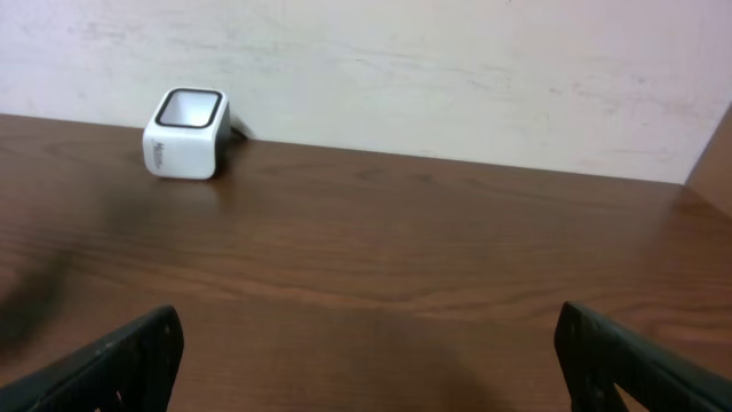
* **farther item, point (453, 326) vs point (611, 155):** point (611, 155)
* **closest between point (278, 264) and point (48, 339):** point (48, 339)
* **straight-line distance point (48, 339) to point (611, 155) (centimetres):** 73.3
* **point (587, 193) z-depth (centimetres):** 54.9
* **camera depth of point (42, 133) (centimetres):** 55.1
* **camera-to-point (498, 98) distance (centimetres):** 55.9
